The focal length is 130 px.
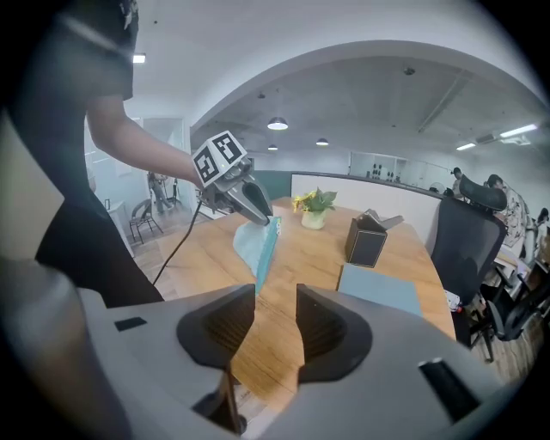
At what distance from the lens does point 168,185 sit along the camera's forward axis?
3280mm

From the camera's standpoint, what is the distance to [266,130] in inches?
172.84

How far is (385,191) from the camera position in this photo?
678mm

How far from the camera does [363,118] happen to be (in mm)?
3447

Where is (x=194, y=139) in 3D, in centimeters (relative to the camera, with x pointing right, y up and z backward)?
(-275.9, 275.2, -354.9)

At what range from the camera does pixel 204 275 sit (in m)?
0.313

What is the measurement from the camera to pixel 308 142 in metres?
4.977

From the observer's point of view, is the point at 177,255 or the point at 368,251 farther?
the point at 177,255

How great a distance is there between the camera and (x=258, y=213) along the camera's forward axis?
0.840ft

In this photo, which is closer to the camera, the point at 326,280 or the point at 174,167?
the point at 174,167

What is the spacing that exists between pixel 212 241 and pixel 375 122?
5967 millimetres

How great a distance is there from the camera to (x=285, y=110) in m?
3.248

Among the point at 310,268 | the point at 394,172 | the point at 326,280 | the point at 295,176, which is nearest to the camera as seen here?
the point at 326,280

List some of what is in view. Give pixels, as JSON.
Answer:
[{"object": "pouch", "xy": [257, 241]}]

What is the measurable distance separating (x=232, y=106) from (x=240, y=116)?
56.9 cm

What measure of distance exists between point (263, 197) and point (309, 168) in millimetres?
6002

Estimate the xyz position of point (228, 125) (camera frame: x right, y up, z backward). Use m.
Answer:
(-1.636, 3.270, -3.690)

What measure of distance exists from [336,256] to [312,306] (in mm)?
358
